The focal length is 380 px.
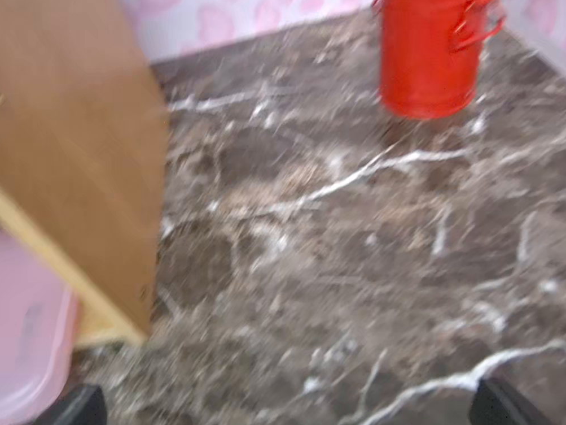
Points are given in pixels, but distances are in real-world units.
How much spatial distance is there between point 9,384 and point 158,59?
1.506 ft

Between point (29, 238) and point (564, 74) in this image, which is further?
point (564, 74)

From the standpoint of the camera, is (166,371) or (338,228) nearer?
(166,371)

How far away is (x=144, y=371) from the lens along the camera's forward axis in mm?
259

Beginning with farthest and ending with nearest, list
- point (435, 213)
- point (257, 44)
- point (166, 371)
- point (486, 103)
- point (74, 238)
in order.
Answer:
point (257, 44), point (486, 103), point (435, 213), point (166, 371), point (74, 238)

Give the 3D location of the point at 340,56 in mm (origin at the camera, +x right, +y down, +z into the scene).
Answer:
(70, -177, 451)

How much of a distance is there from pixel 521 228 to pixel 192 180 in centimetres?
27.5

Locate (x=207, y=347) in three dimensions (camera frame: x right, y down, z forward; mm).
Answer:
(-50, 84, 260)

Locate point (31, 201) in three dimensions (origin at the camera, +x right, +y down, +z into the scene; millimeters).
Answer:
(-119, -5, 179)

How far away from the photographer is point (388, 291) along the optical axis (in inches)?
10.29

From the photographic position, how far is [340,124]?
1.228ft

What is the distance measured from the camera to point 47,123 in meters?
0.200

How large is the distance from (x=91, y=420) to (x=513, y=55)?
0.462 m

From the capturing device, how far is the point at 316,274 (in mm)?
279

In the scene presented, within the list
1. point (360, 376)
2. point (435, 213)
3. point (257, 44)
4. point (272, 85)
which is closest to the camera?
point (360, 376)

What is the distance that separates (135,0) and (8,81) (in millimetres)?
402

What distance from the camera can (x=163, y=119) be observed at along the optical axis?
40.3cm

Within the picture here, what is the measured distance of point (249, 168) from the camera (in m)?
0.358

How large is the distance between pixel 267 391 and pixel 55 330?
0.460 ft

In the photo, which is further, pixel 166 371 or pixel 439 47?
pixel 439 47

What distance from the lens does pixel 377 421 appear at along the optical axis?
0.712 ft

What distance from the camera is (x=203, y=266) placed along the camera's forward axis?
300mm

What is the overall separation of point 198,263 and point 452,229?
0.194m
